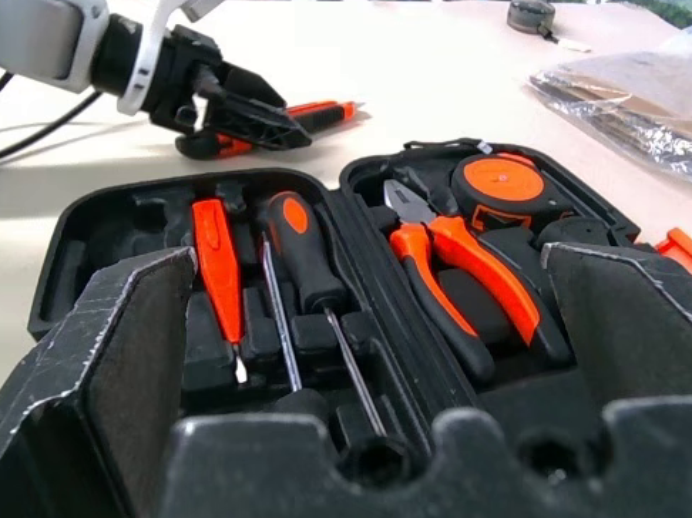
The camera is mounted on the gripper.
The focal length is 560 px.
Query: Estimate the camera's range to pixel x=86, y=497.
Result: 0.061 m
Query: Say how far pixel x=86, y=497 is from pixel x=395, y=161.
Result: 0.307 m
Query: Estimate the distance between the camera and pixel x=664, y=234.
Result: 0.380 m
Query: How far does pixel x=682, y=329 lie from the point of view of this shot?
Result: 0.066 m
